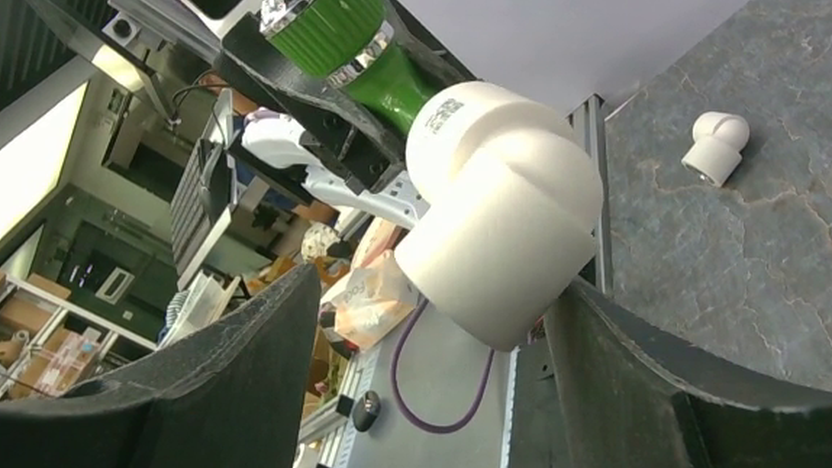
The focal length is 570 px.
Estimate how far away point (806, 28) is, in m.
0.49
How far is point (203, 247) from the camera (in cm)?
85.3
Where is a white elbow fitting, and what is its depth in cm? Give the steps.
Location: (721, 135)
Endpoints: (703, 179), (728, 113)
Size in the image = √((728 - 703)² + (179 - 113)²) = 71 px
Physical size ≈ 5.9 cm
Distance from the camera = focal length × physical size / size in the image = 570 × 5.9 / 71 = 47.4 cm
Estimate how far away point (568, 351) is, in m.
0.12
